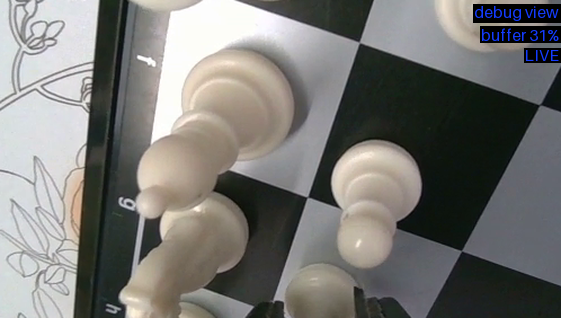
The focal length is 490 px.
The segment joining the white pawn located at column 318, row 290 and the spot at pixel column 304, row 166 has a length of 25 mm.
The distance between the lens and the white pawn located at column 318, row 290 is 94 mm.
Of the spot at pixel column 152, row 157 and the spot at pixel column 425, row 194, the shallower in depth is the spot at pixel column 152, row 157.
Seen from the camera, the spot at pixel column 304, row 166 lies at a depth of 91 mm.
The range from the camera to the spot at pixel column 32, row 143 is 126 mm.
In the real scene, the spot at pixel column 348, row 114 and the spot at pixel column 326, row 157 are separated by 10 mm, point to point.
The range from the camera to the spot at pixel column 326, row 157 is 90 mm.
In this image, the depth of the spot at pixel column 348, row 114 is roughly 85 mm.
